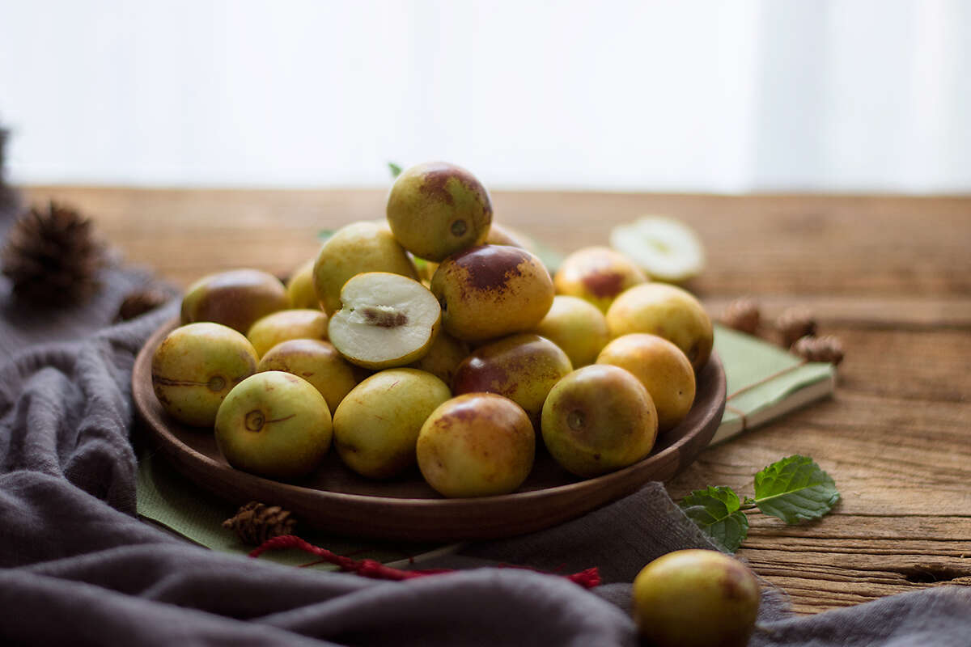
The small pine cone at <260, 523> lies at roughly 35 centimetres from the camera.
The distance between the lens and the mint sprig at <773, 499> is 39 centimetres.
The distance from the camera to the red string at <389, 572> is 34 centimetres.
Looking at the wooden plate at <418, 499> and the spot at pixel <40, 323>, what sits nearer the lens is the wooden plate at <418, 499>.
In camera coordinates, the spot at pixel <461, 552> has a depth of 36 centimetres.
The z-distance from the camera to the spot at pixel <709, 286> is 58 centimetres.
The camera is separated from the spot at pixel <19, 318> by 52 centimetres.
